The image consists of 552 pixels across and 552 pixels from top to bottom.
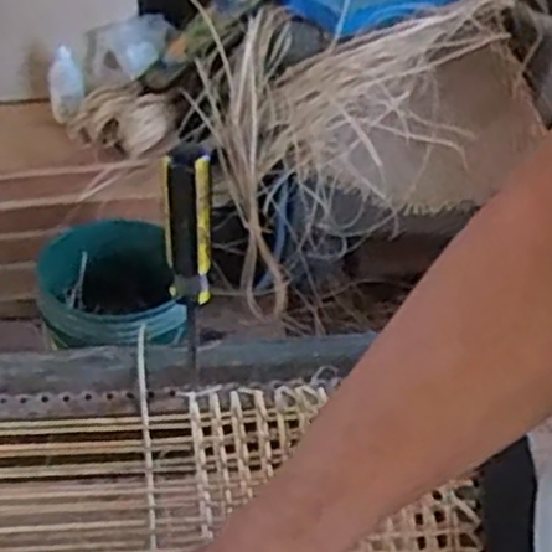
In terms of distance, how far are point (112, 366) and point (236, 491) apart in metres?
0.109

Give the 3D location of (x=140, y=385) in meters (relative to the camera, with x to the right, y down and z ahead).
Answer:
(-0.079, 0.064, 0.490)

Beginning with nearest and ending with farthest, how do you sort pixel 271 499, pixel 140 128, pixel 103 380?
1. pixel 271 499
2. pixel 103 380
3. pixel 140 128

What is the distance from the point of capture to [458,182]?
1.736 m

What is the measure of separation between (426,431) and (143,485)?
17.8cm

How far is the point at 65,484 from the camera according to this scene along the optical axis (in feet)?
1.498

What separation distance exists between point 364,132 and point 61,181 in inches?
22.94

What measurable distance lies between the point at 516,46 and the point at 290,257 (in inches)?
22.64

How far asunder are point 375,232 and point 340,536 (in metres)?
1.369

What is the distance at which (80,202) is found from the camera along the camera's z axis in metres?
1.677

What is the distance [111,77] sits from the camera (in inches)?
70.29

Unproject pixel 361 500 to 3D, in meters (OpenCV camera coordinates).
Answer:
(0.036, 0.095, 0.356)

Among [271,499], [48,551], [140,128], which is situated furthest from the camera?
[140,128]

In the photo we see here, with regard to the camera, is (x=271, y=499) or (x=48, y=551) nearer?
(x=271, y=499)

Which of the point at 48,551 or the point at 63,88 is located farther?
the point at 63,88

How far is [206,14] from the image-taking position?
5.355ft

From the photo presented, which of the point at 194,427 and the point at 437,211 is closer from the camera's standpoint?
the point at 194,427

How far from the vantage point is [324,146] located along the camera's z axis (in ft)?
5.305

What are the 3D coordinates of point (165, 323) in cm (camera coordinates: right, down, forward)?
(-18.5, 7.9, 141.0)

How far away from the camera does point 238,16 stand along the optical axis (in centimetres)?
166.5

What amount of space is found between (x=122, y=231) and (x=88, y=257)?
0.076 meters

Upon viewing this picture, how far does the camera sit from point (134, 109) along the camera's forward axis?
5.297 feet

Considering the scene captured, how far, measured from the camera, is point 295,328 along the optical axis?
1786mm
